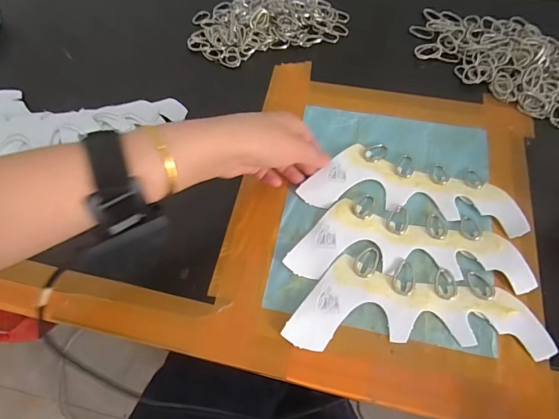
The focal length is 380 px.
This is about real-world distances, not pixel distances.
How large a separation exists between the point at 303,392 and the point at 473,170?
1.129 ft

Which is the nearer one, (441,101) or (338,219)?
(338,219)

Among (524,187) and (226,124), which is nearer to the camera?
(226,124)

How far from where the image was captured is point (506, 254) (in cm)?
35.0

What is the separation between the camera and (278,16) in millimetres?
511

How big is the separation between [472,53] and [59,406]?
115.5 centimetres

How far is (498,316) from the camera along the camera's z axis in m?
0.33

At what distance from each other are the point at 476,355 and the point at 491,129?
25.4cm

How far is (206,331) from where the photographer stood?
0.32 meters

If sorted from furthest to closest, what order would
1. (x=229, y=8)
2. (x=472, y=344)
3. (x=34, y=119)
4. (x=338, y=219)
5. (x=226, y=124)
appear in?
1. (x=229, y=8)
2. (x=34, y=119)
3. (x=338, y=219)
4. (x=472, y=344)
5. (x=226, y=124)

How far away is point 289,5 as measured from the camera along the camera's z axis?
522 millimetres

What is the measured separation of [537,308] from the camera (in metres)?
0.34

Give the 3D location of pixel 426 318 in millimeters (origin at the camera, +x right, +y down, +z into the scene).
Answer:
(129, 95, 330)

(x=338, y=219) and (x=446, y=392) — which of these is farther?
(x=338, y=219)

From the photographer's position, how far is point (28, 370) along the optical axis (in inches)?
38.74

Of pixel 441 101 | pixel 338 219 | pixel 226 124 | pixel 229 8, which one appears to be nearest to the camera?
pixel 226 124

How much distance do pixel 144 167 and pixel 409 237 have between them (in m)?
0.25

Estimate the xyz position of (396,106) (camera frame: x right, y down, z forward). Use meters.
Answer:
(0.143, -0.125, 0.459)

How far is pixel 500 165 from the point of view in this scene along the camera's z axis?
1.340 ft

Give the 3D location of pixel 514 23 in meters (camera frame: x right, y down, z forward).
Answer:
(0.315, -0.250, 0.506)

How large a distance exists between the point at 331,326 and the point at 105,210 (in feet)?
0.67

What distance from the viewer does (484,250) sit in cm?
35.5
